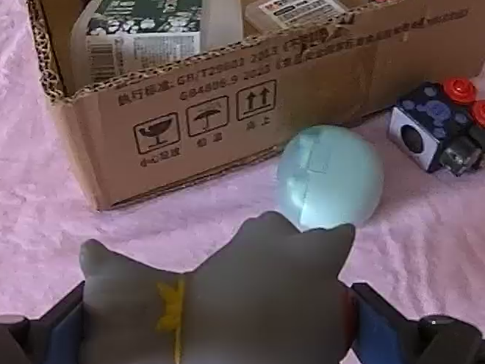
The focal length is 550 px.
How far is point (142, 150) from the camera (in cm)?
24.2
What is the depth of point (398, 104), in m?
0.276
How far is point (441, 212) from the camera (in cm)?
26.1
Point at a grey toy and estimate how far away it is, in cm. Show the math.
Pixel: (224, 322)
Opposite edges: (83, 336), (353, 323)
Span in pixels = √((353 − 83)² + (336 − 323)²) = 270 px
Real span ≈ 6.5 cm
Distance from the camera = focal length × real span ÷ span in pixels = 550 × 6.5 ÷ 270 = 13.2 cm
